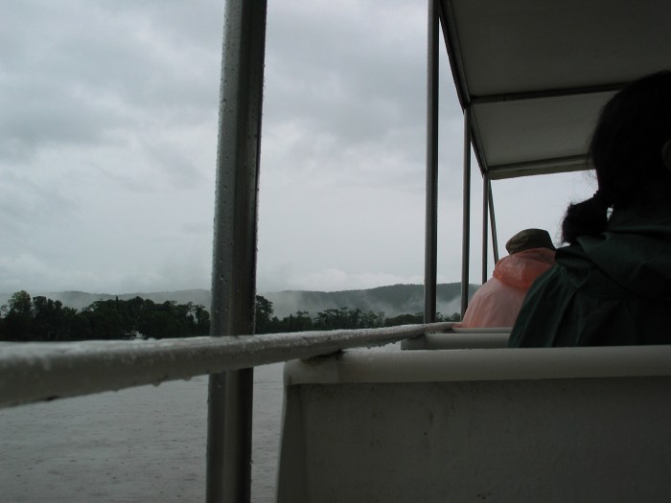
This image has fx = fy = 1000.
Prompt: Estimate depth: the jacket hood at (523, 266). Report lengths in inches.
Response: 172.8 inches.

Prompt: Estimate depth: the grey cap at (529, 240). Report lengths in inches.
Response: 180.6 inches.

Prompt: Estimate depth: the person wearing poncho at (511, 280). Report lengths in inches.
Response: 172.7 inches.

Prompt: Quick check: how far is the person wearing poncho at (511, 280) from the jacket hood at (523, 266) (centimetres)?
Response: 8.1 centimetres.

